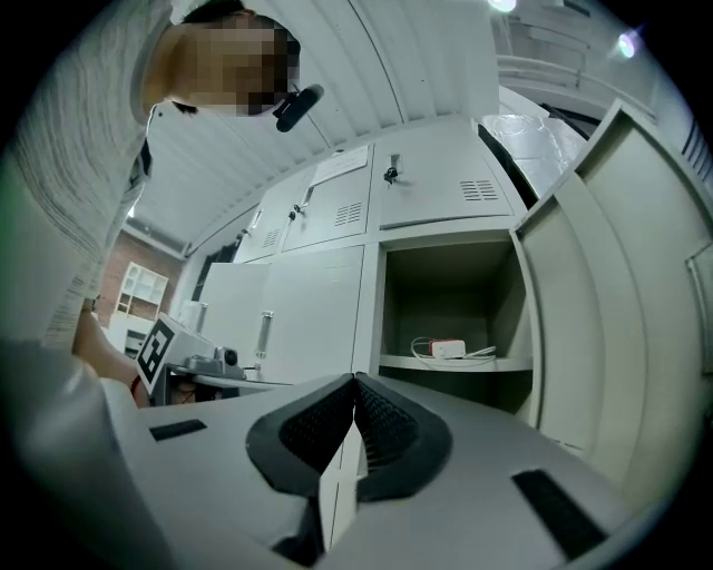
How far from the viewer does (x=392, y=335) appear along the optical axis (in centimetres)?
51.2

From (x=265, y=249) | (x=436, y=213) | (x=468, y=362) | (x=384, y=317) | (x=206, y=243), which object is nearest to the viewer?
(x=468, y=362)

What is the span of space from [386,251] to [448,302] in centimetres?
41.5

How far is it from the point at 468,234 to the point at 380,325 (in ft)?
0.738

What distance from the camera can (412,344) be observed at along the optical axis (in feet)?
1.969

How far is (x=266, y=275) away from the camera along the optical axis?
17.02 inches

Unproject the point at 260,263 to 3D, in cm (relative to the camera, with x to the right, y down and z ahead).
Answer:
(-30.0, -7.7, 48.3)

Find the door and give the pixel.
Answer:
(623, 324)

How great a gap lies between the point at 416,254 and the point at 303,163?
192.9cm

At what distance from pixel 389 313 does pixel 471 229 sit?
30.6 cm

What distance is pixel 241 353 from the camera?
1.189 feet

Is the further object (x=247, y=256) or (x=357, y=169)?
(x=247, y=256)

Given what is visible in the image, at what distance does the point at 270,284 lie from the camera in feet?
1.346

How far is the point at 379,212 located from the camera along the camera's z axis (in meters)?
0.351

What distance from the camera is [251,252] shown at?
543mm

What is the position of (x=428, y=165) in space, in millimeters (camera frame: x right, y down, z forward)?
(176, -299, 338)

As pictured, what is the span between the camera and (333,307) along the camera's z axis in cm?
30.9

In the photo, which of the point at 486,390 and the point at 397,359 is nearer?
the point at 397,359
